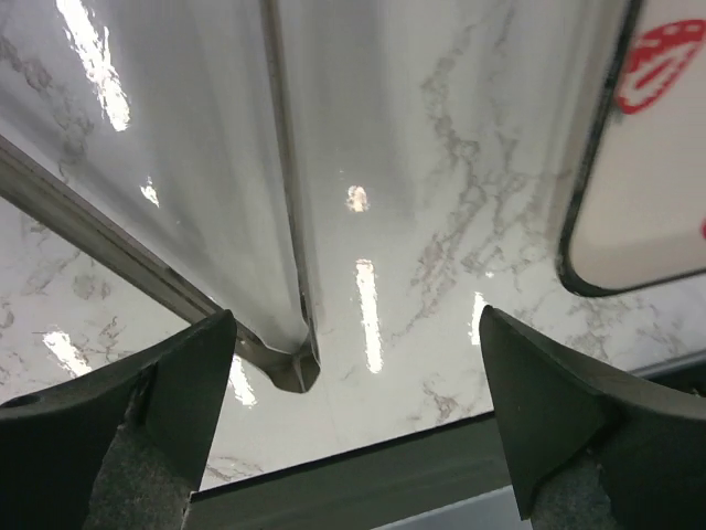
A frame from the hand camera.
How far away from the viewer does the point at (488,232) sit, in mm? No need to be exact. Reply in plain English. About 195 millimeters.
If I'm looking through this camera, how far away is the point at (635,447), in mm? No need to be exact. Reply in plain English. 65 millimeters or so.
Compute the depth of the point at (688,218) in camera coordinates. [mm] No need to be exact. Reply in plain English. The depth is 219 millimeters.
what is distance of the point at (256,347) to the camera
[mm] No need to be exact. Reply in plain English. It's about 193 millimeters away.
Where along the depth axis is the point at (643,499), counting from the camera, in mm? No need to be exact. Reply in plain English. Its depth is about 66 millimeters.
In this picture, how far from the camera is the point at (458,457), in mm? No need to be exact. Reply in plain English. It's 316 millimeters away.
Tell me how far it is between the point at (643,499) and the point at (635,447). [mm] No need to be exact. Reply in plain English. That's roughly 8 millimeters.
